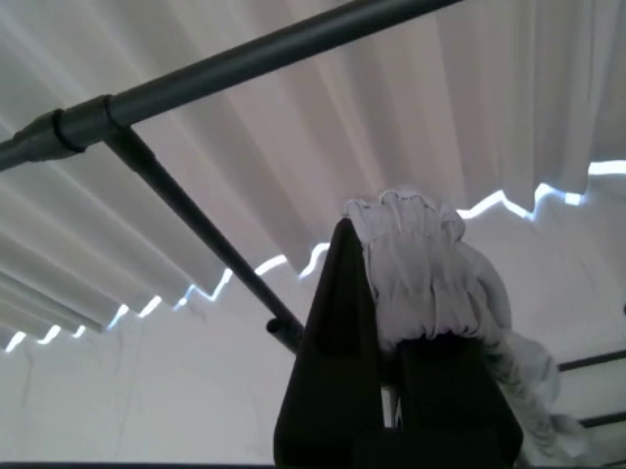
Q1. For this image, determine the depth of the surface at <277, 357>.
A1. Around 141.9 centimetres.

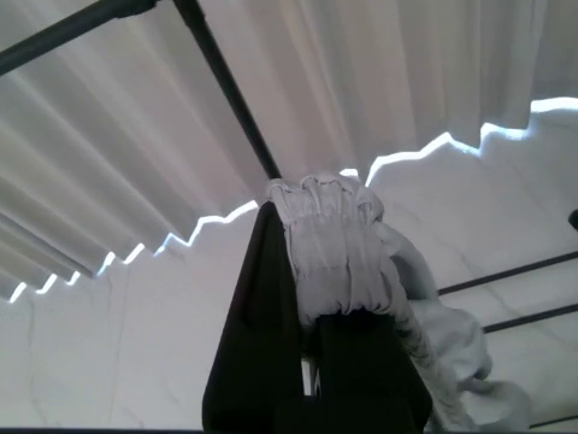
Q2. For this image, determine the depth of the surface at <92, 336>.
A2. Around 156.0 centimetres.

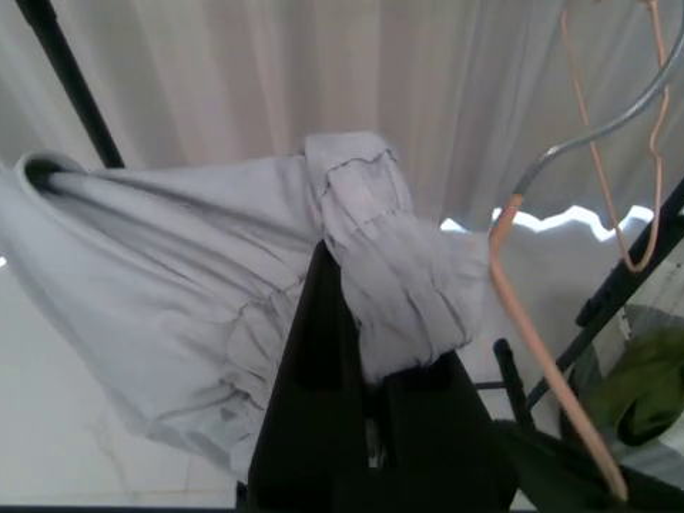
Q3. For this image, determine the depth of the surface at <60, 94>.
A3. Around 109.1 centimetres.

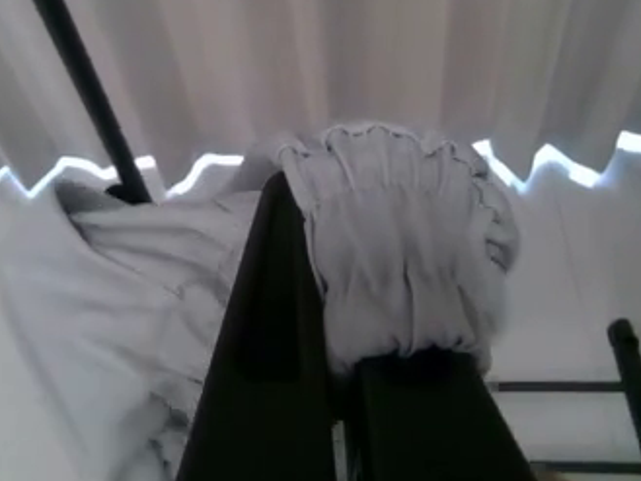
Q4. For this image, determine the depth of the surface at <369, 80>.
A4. Around 134.9 centimetres.

